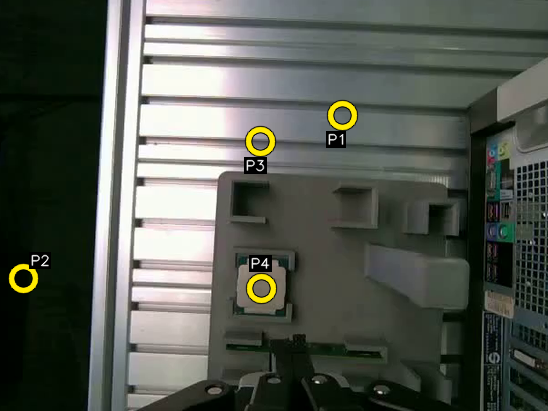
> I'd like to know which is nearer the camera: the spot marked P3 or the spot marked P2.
The spot marked P3, it seems.
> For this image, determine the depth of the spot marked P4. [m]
Around 0.321 m.
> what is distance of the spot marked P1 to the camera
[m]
Roughly 0.352 m from the viewpoint.
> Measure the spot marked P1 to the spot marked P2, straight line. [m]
Looks like 1.245 m.
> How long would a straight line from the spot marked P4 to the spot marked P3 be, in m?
0.139 m or so.
